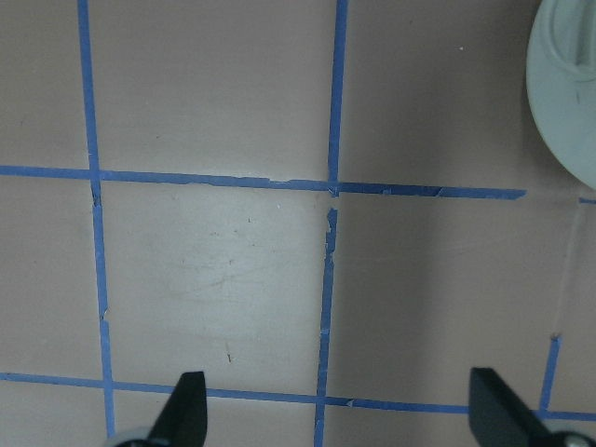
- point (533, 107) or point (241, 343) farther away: Point (241, 343).
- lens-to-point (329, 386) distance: 48.7 centimeters.
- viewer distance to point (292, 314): 46.6 centimeters.
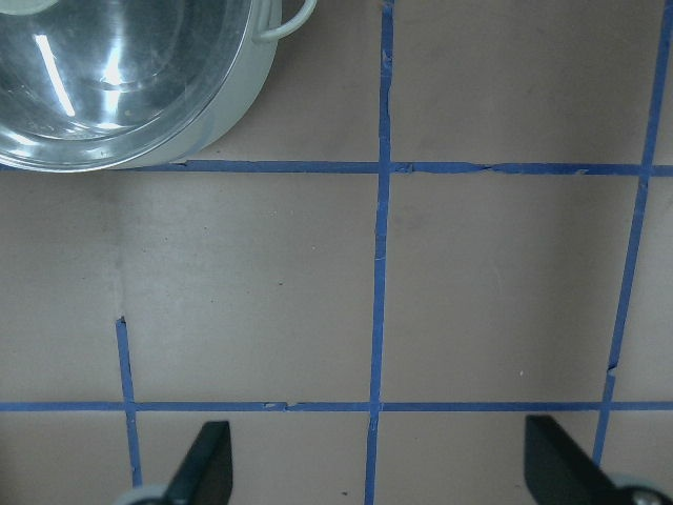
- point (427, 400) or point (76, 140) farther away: Point (427, 400).
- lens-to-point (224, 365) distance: 47.8 centimeters.
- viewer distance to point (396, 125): 42.4 centimeters.
